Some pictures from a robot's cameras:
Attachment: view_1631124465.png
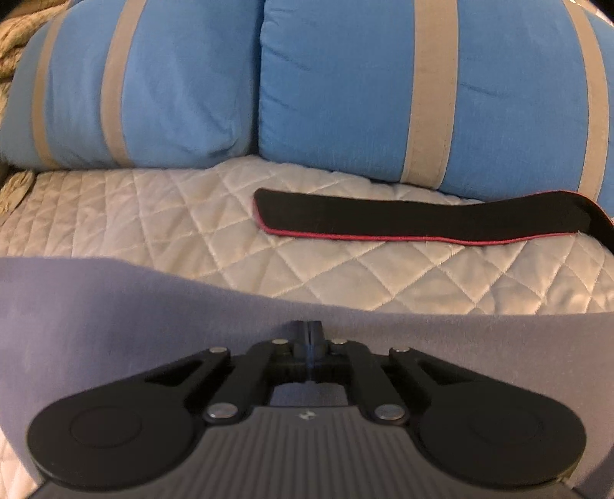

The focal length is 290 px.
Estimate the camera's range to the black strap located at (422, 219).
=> 9.0 inches
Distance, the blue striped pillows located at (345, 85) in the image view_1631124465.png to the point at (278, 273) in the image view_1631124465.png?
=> 7.5 inches
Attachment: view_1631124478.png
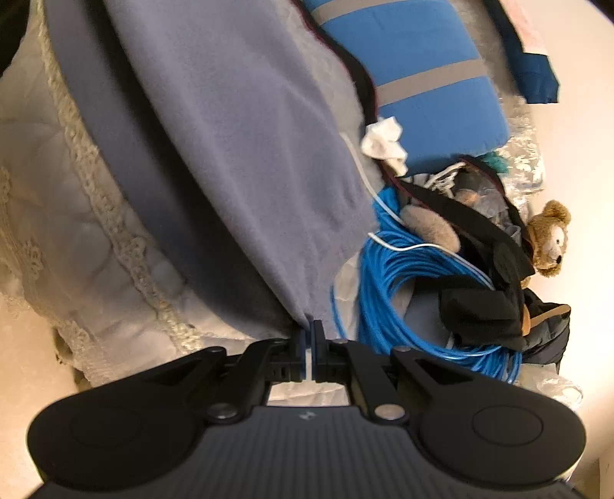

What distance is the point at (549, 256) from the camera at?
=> 25.2 inches
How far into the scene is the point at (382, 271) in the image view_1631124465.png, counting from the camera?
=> 7.9 inches
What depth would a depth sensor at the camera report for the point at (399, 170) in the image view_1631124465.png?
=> 10.5 inches
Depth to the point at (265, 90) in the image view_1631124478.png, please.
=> 6.3 inches
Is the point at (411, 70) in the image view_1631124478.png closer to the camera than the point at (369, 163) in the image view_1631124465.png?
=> no
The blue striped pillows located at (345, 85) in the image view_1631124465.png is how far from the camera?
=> 9.3 inches
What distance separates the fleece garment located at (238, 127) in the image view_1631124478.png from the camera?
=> 5.5 inches
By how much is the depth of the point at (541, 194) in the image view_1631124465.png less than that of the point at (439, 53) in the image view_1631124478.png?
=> 8.6 inches
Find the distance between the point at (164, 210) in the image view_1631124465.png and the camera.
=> 9.7 inches
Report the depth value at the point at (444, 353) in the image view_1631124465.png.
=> 4.9 inches
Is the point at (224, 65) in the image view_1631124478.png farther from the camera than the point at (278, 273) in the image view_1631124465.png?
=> no
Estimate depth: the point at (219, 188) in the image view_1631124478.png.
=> 4.6 inches
